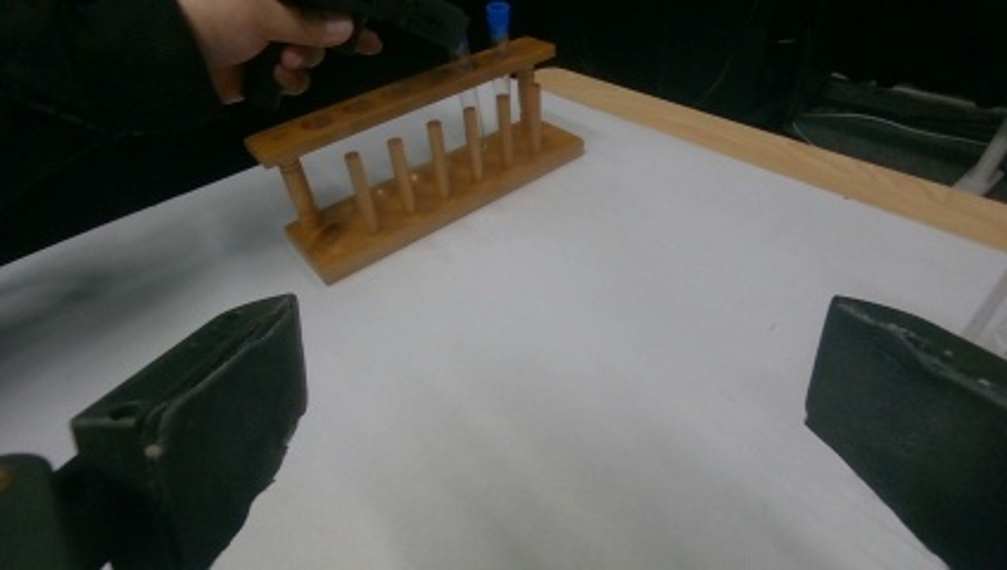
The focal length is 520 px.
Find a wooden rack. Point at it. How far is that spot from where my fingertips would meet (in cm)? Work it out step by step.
Where the fingertips would meet: at (543, 314), depth ≈ 11.2 cm
Wooden rack: at (345, 233), depth ≈ 36.0 cm
Forward = object depth - fingertip depth = 36.0 - 11.2 = 24.8 cm
Right of the fingertips ≈ -11.8 cm
Down from the fingertips ≈ -4.1 cm
Total distance = sqrt(forward^2 + right^2 + down^2) = sqrt(24.8^2 + (-11.8)^2 + (-4.1)^2) = 27.8 cm
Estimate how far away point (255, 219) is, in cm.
41.2
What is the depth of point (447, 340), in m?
0.30
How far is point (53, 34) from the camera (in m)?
0.24
